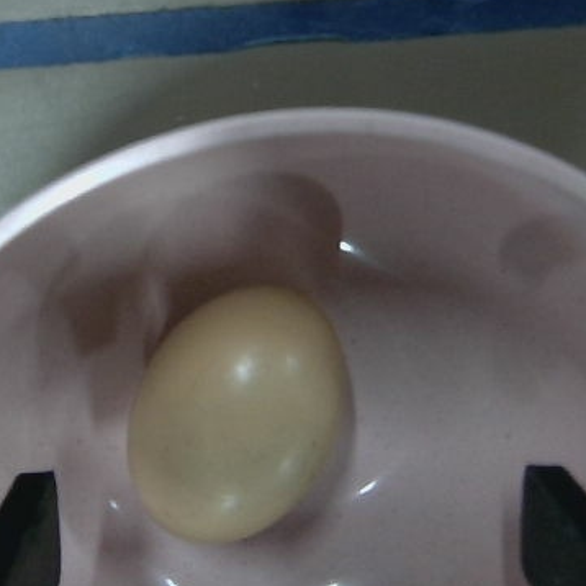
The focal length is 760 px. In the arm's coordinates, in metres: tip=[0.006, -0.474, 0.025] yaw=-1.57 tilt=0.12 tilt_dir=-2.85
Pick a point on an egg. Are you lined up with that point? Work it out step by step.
Egg: pixel (243, 410)
Spot straight below the gripper: (284, 489)
Gap right in the image ~ -0.009 m
Gap up in the image ~ 0.023 m
Image right, in the arm's axes = (cos(yaw), sin(yaw)) = (cos(-1.57), sin(-1.57)) = (0.001, -1.000)
Image up, in the arm's axes = (-sin(yaw), cos(yaw)) = (1.000, 0.001)
Move = gap right * image right + gap up * image up = -0.009 * (0.001, -1.000) + 0.023 * (1.000, 0.001) = (0.023, 0.009) m
Goal = tip + move = (0.006, -0.474) + (0.023, 0.009) = (0.029, -0.465) m
Length of the move = sqrt(0.023**2 + 0.009**2) = 0.025 m
Lined up (within 0.02 m)? 0.025 >= 0.02, so no
